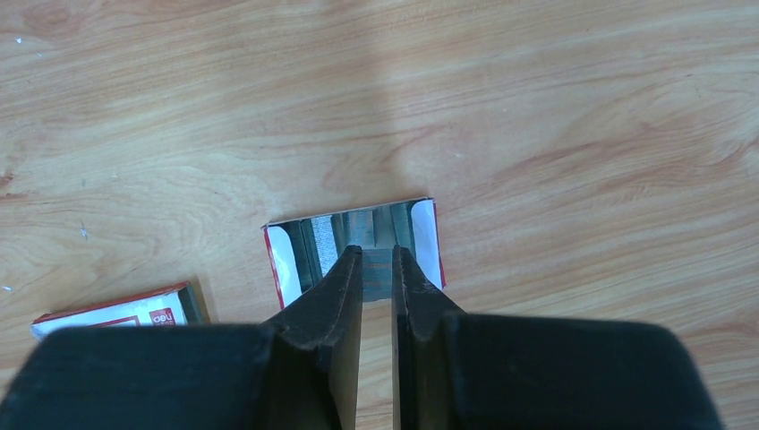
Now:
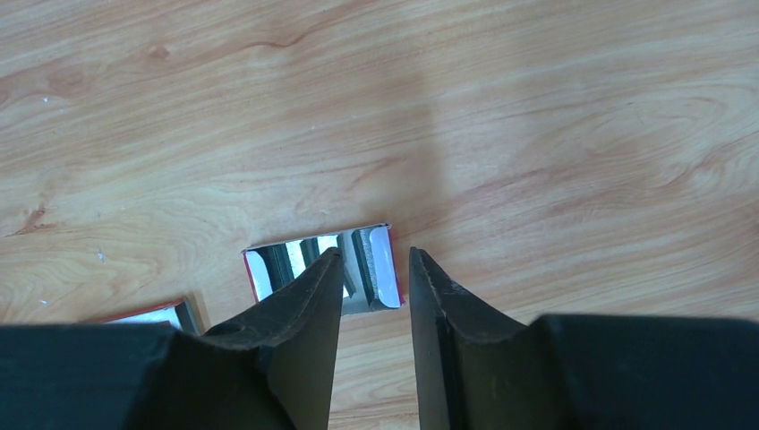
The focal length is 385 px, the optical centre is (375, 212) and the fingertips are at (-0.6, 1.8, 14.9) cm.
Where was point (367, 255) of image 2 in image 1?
[408, 232]
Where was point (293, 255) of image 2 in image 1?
[320, 233]
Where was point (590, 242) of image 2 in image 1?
[639, 221]
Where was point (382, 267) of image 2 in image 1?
[425, 245]
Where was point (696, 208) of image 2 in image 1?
[747, 187]
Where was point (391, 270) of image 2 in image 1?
[435, 248]
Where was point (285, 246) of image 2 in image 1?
[311, 222]
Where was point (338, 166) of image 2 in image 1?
[376, 132]
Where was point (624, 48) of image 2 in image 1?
[687, 16]
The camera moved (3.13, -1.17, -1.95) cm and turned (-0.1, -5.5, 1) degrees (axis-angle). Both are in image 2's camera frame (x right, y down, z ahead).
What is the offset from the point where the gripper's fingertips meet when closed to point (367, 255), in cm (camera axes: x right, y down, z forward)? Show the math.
Match in image 1: (408, 232)
Lens distortion: small
With the camera's turn undone = (408, 232) rotated by (0.1, 5.5, -1) degrees = (446, 231)
Shift in x = 446 - 367 = 79 px
Pixels from centre = 446 - 375 = 71 px
Depth = (focal length × move right - pixels from centre × move ahead) / shift = (385 × 3.13 - 71 × (-1.95)) / 79 = (1205.05 - (-138.45)) / 79 = 1343.5 / 79 = 17.0 cm
Right of the camera = (x - centre x) × depth / focal length = (367 - 375) × 17.0 / 385 = -0.4 cm
Down from the camera = (y - centre y) × depth / focal length = (255 - 212) × 17.0 / 385 = 1.9 cm
From the fingertips = (right, down, depth) - fingertips = (-0.4, 1.9, 17.0) - (-0.6, 1.8, 14.9) = (0.2, 0.1, 2.1) cm
If I closed now, would that point be between the fingertips? maybe
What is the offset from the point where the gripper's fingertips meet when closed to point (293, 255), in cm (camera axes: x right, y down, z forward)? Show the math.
Match in image 1: (320, 233)
Lens distortion: small
With the camera's turn undone = (320, 233) rotated by (0.1, 5.5, -1) degrees = (358, 233)
Shift in x = 358 - 293 = 65 px
Pixels from centre = 358 - 375 = -17 px
Depth = (focal length × move right - pixels from centre × move ahead) / shift = (385 × 3.13 - (-17) × (-1.95)) / 65 = (1205.05 - 33.15) / 65 = 1171.9 / 65 = 18.0 cm
Right of the camera = (x - centre x) × depth / focal length = (293 - 375) × 18.0 / 385 = -3.8 cm
Down from the camera = (y - centre y) × depth / focal length = (255 - 212) × 18.0 / 385 = 2.0 cm
From the fingertips = (right, down, depth) - fingertips = (-3.8, 2.0, 18.0) - (-0.6, 1.8, 14.9) = (-3.2, 0.2, 3.1) cm
If I closed now, would that point be between the fingertips? no
